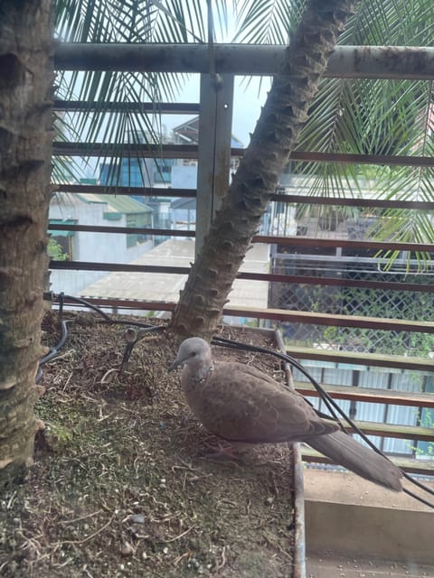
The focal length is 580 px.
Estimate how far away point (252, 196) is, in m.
0.84
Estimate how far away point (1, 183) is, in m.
0.60
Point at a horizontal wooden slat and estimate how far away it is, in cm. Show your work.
Position in the image: (127, 107)
Endpoints: (52, 106), (199, 107)
Size in pixels = sqrt((199 - 52)^2 + (107 - 106)^2) = 147 px
True size ≈ 26.6 cm
Distance from the camera = focal length * true size / size in pixels = 580 * 26.6 / 147 = 105.0 cm
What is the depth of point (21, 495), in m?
0.66
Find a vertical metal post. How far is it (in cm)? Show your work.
Position in the image: (213, 148)
Endpoints: (197, 253), (219, 76)
Size in pixels = sqrt((219 - 197)^2 + (253 - 76)^2) = 178 px
True size ≈ 32.5 cm
Distance from the camera = focal length * true size / size in pixels = 580 * 32.5 / 178 = 105.9 cm
